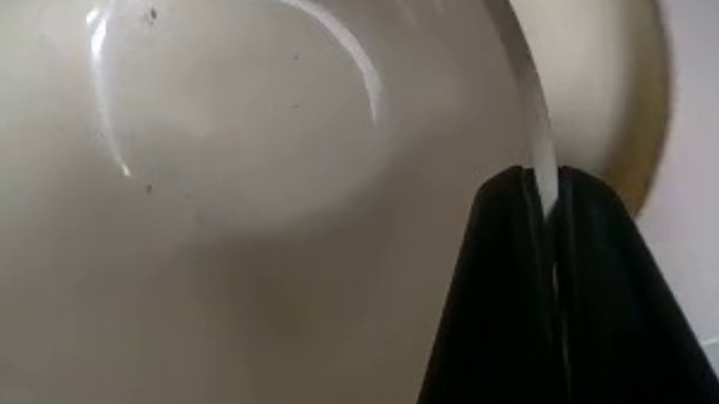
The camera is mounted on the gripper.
From the camera, how far is point (85, 123)?
19.2 centimeters
What's the camera depth reading for point (364, 340)?
17.8 centimeters
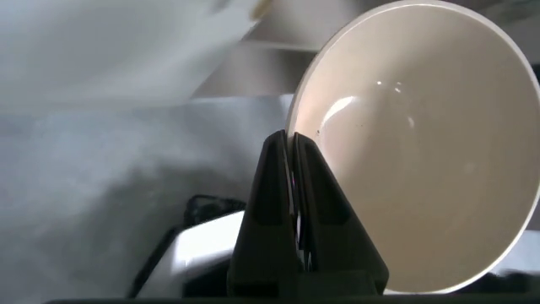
From the camera, how far is point (448, 171)?
17.1 centimeters
What's the camera depth reading for point (107, 133)?
66.9 centimeters
